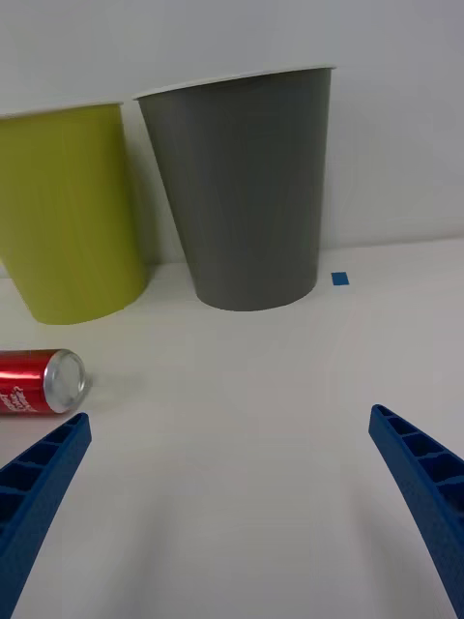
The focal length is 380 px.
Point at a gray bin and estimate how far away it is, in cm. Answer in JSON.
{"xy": [244, 184], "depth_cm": 35.7}
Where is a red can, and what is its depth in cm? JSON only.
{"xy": [23, 381], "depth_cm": 29.5}
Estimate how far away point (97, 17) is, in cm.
43.4
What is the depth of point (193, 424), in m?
0.291
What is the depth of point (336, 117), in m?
0.471
